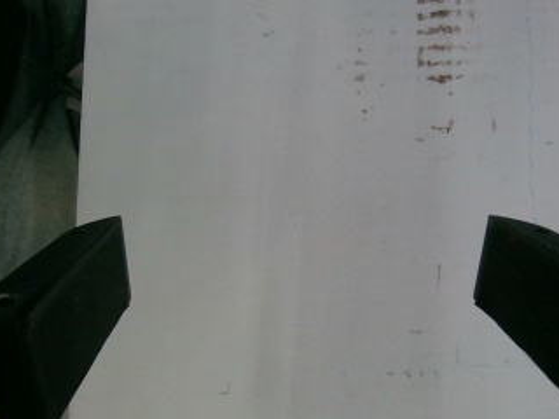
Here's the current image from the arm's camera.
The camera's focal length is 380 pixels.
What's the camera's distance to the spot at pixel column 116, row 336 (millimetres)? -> Approx. 240 mm
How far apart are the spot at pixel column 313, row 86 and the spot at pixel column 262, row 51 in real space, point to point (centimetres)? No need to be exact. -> Approx. 4 cm
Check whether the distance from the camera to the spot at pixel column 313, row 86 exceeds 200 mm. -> Yes
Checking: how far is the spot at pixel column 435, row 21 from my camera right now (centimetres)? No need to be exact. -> Approx. 26 cm
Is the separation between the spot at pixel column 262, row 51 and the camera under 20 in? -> Yes
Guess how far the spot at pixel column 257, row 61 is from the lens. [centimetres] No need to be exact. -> Approx. 25 cm
